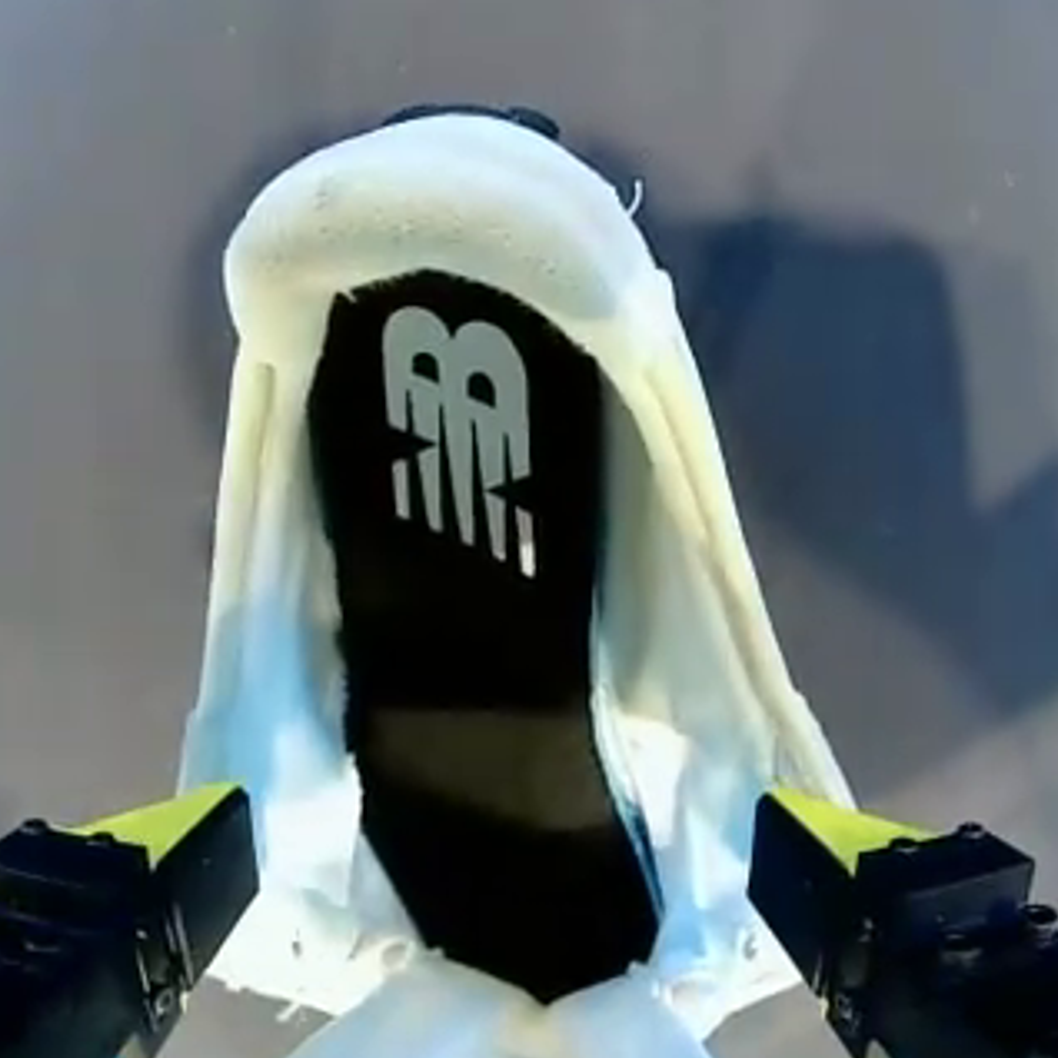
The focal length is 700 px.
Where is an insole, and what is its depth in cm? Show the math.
Pixel: (457, 407)
Endpoints: (343, 652), (591, 625)
Apparent span = sqrt((591 - 343)^2 + (652 - 625)^2) = 249 px
Physical span ≈ 5.4 cm
Depth = focal length * physical span / apparent span = 700 * 5.4 / 249 = 15.2 cm
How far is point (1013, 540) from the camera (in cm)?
18.4
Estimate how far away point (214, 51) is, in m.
0.157
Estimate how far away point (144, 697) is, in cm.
20.2
